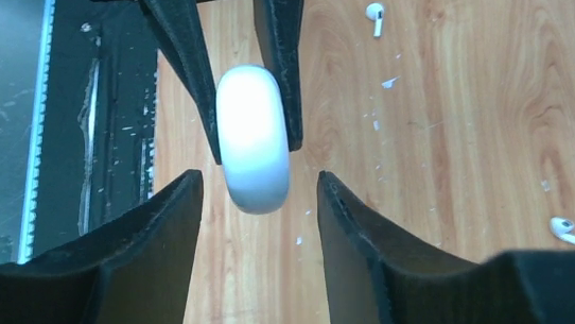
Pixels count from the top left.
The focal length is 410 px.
<question>Is the earbud seen at (561, 226) to the gripper's left or to its right?</question>
<answer>right</answer>
<question>What's the along-axis gap between the gripper tips and the earbud seen at (561, 226), in mm?</question>
<answer>76</answer>
